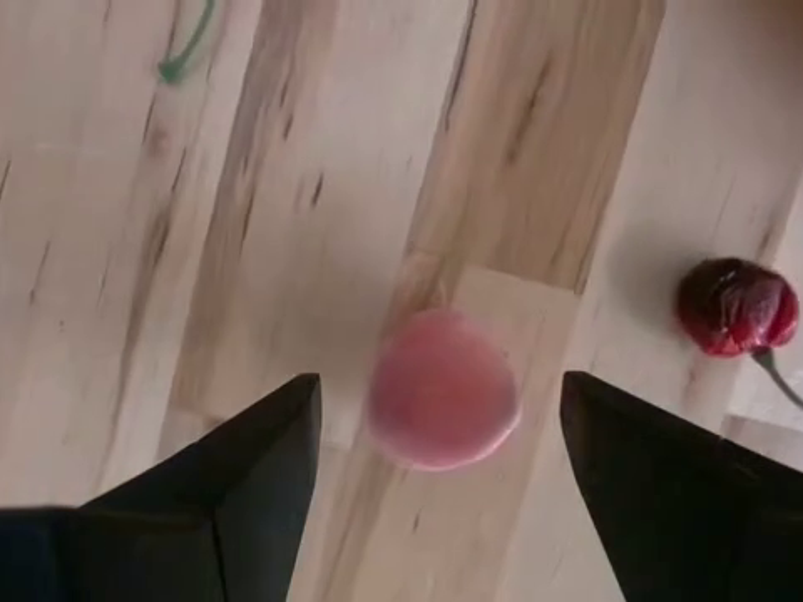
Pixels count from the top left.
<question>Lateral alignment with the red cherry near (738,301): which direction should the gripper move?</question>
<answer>right</answer>
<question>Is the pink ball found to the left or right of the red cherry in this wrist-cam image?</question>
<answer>left</answer>
